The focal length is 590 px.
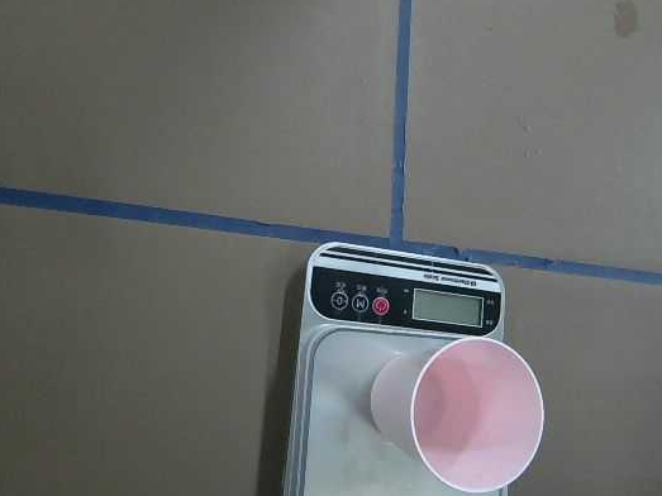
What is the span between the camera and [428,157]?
44.4cm

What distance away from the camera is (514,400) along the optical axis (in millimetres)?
324

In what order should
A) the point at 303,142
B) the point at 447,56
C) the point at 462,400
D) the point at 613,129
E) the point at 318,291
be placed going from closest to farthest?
1. the point at 462,400
2. the point at 318,291
3. the point at 303,142
4. the point at 447,56
5. the point at 613,129

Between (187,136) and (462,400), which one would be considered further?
(187,136)

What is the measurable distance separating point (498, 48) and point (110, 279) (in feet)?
1.129

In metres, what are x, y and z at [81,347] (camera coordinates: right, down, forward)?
(-0.150, 0.060, 0.355)

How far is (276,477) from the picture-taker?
37.7cm

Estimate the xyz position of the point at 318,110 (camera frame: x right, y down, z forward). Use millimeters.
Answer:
(-9, -98, 423)

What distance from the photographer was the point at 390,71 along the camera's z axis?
445mm

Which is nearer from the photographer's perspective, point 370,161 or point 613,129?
point 370,161

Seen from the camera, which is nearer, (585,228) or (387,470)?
(387,470)

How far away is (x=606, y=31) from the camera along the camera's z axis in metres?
0.515

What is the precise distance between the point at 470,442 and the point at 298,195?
19.5 centimetres

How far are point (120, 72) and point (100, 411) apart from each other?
0.214m

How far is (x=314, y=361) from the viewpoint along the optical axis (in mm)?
364

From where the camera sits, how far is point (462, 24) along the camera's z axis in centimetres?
47.1

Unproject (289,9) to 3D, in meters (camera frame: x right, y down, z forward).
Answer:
(-0.030, -0.171, 0.428)

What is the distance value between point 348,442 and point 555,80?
33.9 cm

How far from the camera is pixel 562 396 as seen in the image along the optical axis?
0.448 m

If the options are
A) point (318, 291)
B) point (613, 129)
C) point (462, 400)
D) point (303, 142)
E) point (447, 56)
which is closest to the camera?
point (462, 400)

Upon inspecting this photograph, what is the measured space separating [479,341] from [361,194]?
0.158 metres

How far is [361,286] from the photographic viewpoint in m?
0.394

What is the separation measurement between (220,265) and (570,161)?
297mm
